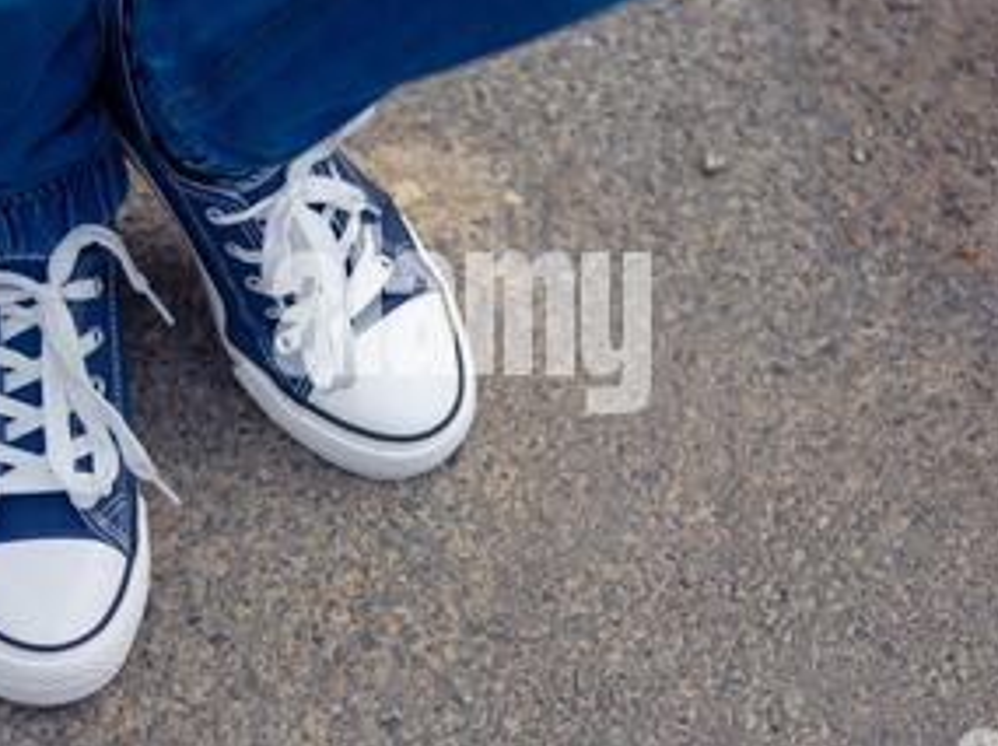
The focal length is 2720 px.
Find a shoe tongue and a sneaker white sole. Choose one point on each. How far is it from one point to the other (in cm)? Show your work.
Shoe tongue: at (36, 506), depth ≈ 109.7 cm
Sneaker white sole: at (323, 429), depth ≈ 114.5 cm
Gap in the image plane ≈ 11.7 cm
Depth gap = 114.5 - 109.7 = 4.8 cm
Total distance = sqrt(gap in the image plane^2 + depth gap^2) = sqrt(11.7^2 + 4.8^2) = 12.6 cm
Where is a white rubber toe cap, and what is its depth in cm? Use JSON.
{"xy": [40, 586], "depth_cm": 108.1}
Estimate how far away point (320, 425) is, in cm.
114.6
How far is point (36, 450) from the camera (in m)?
1.104
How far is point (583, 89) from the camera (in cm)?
128.1
